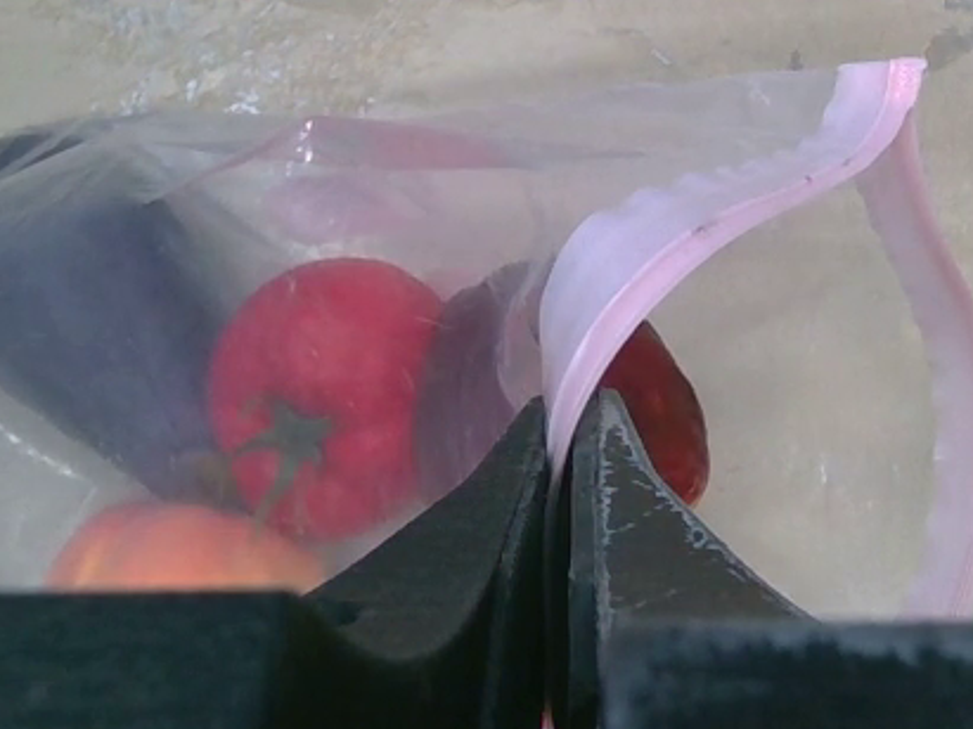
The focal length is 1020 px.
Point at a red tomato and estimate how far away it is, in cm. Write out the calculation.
Location: (318, 358)
Edge pixels: (297, 535), (337, 259)
Size in the image = √((337 − 297)² + (535 − 259)²) = 279 px
True size ≈ 8.0 cm
Distance = focal length × true size / size in the image = 1020 × 8.0 / 279 = 29.2 cm
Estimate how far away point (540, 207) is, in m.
0.384
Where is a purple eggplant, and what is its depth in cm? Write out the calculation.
Location: (53, 254)
Edge pixels: (11, 394), (201, 255)
Size in the image = √((201 − 11)² + (394 − 255)²) = 235 px
True size ≈ 7.9 cm
Distance = focal length × true size / size in the image = 1020 × 7.9 / 235 = 34.3 cm
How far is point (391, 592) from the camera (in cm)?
7.6
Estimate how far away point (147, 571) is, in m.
0.276
